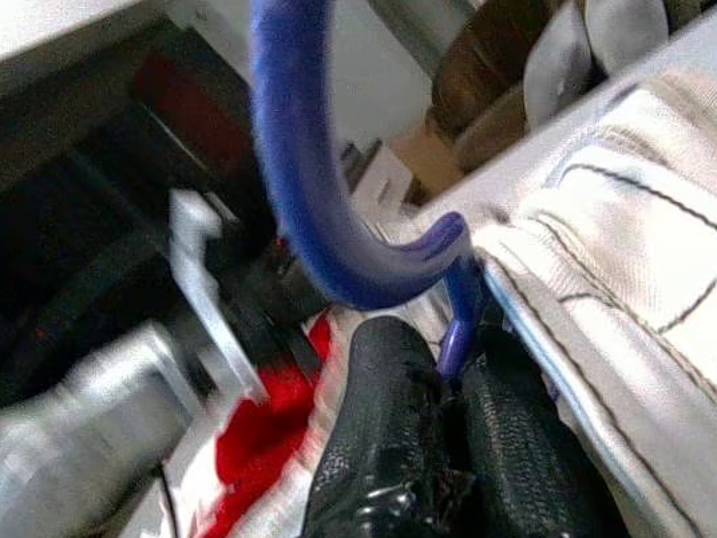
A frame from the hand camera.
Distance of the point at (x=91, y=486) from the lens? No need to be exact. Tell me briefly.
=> The depth is 0.29 meters.
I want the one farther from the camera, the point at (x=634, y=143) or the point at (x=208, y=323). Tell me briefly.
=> The point at (x=208, y=323) sits farther back.
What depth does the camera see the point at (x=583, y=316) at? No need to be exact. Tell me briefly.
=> 0.08 meters from the camera.
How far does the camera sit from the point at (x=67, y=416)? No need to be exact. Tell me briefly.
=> It's about 0.28 meters away.
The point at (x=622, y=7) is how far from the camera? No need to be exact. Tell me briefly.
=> Maybe 0.90 meters.
